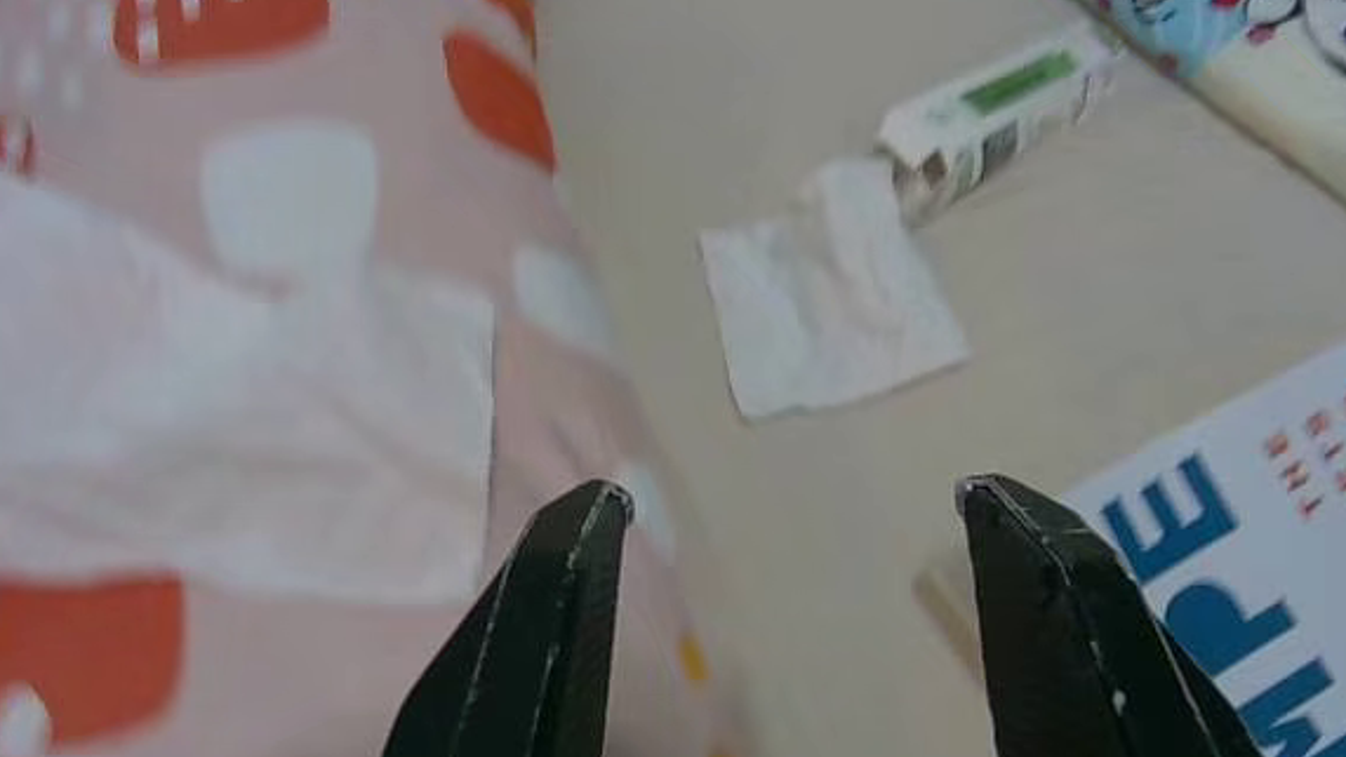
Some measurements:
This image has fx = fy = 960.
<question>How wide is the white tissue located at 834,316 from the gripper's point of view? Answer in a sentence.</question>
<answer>The physical width of the white tissue located at 834,316 comes out to 88 millimetres.</answer>
